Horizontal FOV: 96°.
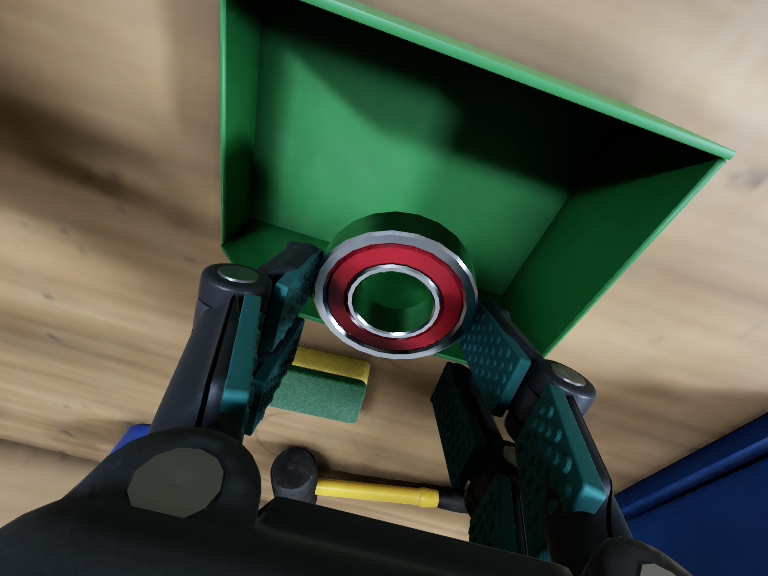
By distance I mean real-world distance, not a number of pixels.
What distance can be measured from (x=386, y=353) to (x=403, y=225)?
0.06 metres

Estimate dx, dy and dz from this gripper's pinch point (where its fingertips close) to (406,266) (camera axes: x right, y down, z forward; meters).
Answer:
(0.009, -0.030, -0.008)

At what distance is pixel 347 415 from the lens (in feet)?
1.11

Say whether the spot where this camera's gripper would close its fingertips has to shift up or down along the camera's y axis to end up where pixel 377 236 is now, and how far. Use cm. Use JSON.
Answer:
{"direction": "up", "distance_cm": 3.9}

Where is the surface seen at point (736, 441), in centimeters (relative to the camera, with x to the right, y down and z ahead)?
(33.7, 14.7, 33.1)

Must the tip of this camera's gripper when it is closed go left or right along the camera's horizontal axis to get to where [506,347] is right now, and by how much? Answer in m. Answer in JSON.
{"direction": "right", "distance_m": 0.038}

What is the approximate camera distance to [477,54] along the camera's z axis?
0.367ft

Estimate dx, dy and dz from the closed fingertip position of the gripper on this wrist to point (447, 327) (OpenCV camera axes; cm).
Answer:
(2.6, -0.7, 0.7)

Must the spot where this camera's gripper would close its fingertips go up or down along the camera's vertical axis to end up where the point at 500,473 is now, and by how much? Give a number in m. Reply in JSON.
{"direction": "down", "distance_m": 0.028}

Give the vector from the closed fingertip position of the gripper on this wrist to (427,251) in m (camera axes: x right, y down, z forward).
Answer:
(0.015, -0.034, -0.013)

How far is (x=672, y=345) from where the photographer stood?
0.921 ft

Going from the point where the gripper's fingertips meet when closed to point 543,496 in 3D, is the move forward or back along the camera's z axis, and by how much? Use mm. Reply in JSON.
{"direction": "back", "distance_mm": 63}

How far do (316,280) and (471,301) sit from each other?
5.7 centimetres

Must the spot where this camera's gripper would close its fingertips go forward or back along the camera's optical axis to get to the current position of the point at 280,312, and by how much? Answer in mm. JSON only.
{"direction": "back", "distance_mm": 37}

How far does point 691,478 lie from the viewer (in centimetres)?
36.2

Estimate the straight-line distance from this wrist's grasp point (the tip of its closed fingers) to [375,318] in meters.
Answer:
0.02

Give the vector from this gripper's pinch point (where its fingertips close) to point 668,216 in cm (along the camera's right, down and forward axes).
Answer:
(11.4, -5.0, 1.0)

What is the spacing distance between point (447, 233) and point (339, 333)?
0.06 m

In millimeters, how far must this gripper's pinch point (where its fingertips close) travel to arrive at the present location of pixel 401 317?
23

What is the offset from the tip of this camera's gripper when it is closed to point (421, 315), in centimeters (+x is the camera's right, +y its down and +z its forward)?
(1.6, -1.1, 1.3)
